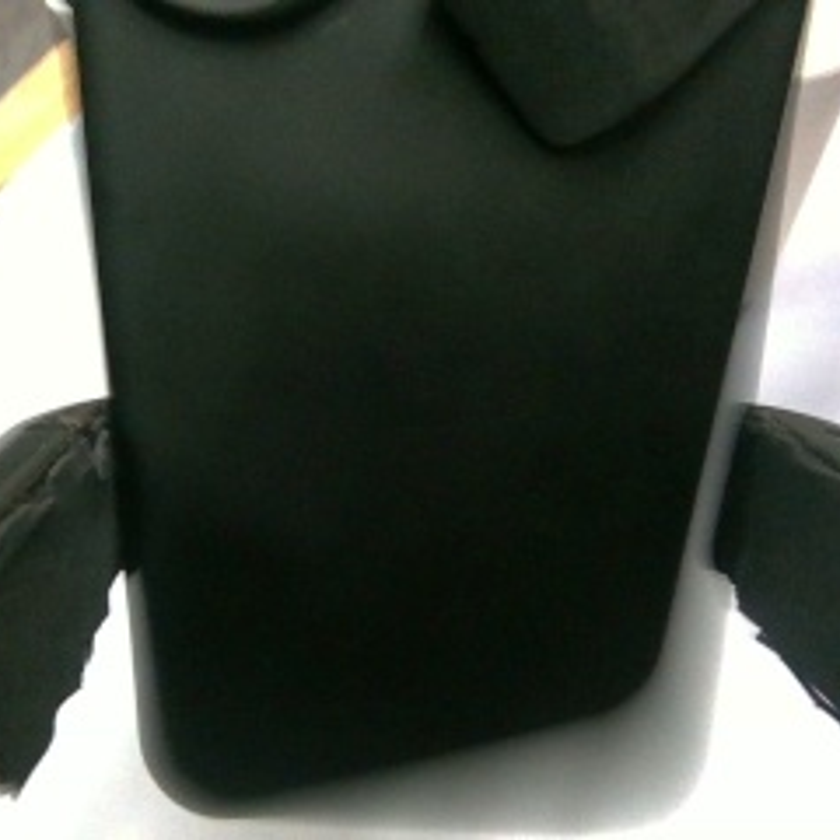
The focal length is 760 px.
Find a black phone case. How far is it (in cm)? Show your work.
Location: (421, 299)
Opposite edges: (117, 404), (719, 404)
Size in the image = 719 − 117 = 602 px
Real size ≈ 7.3 cm
Depth = focal length × real size ÷ size in the image = 760 × 7.3 ÷ 602 = 9.2 cm
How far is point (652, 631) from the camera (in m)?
0.097
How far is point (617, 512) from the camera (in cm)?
9.5
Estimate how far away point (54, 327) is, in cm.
32.5
